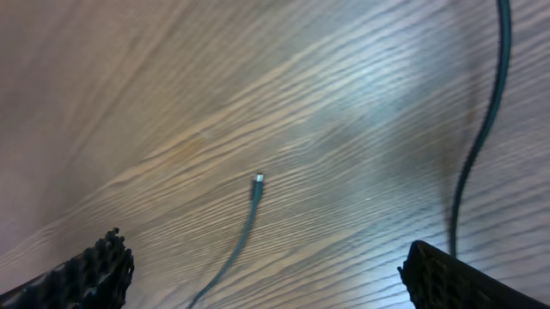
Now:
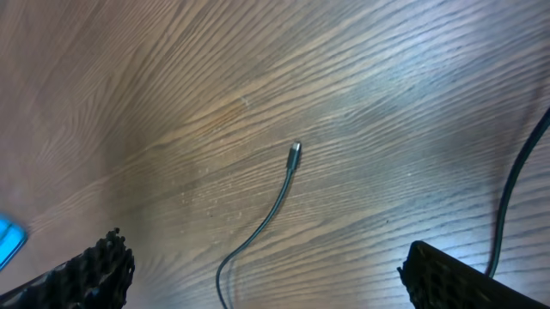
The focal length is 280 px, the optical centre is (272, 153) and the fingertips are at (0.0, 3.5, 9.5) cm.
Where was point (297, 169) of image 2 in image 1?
[261, 200]
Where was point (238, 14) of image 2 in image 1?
[193, 51]
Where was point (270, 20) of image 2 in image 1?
[224, 56]
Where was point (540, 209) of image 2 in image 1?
[487, 223]
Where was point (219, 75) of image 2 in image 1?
[177, 110]
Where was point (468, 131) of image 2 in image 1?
[416, 155]
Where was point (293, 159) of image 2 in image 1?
[255, 190]
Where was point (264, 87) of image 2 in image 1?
[222, 120]
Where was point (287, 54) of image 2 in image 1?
[243, 88]
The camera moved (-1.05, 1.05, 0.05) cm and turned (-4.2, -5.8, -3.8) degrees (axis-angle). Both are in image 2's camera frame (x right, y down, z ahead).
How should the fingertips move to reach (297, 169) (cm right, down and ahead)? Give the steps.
In image 1: (261, 200)
Lens distortion: small
Corrected for the turn = (261, 200) rotated by (4.2, 5.8, 3.8) degrees = (287, 179)
Parallax in x = 287 − 297 = -10 px
Pixels from centre = 287 − 272 = 15 px
Depth = (focal length × move right − pixels from centre × move ahead) / parallax = (280 × (-1.05) − 15 × 0.05) / (-10) = (-294 − 0.75) / (-10) = -294.75 / (-10) = 29.5 cm
Right of the camera = (x − centre x) × depth / focal length = (297 − 272) × 29.5 / 280 = 2.6 cm
Down from the camera = (y − centre y) × depth / focal length = (169 − 153) × 29.5 / 280 = 1.7 cm
From the fingertips = (right, down, depth) − fingertips = (2.6, 1.7, 29.5) − (0.0, 3.5, 9.5) = (2.6, -1.8, 20.0) cm
Between the fingers? no
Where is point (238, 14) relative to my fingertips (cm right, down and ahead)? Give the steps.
In image 1: (193, 51)
Lens distortion: small
Corrected for the turn = (193, 51) rotated by (4.2, 5.8, 3.8) degrees = (229, 25)
Parallax in y = 25 − 14 = 11 px
Pixels from centre = 25 − 153 = -128 px
Depth = (focal length × move down − pixels from centre × move ahead) / parallax = (280 × 1.05 − (-128) × 0.05) / 11 = (294 − (-6.4)) / 11 = 300.4 / 11 = 27.3 cm
Right of the camera ≈ -3.4 cm
Down from the camera ≈ -13.7 cm
From the fingertips = (right, down, depth) − fingertips = (-3.4, -13.7, 27.3) − (0.0, 3.5, 9.5) = (-3.4, -17.2, 17.8) cm
Between the fingers? no
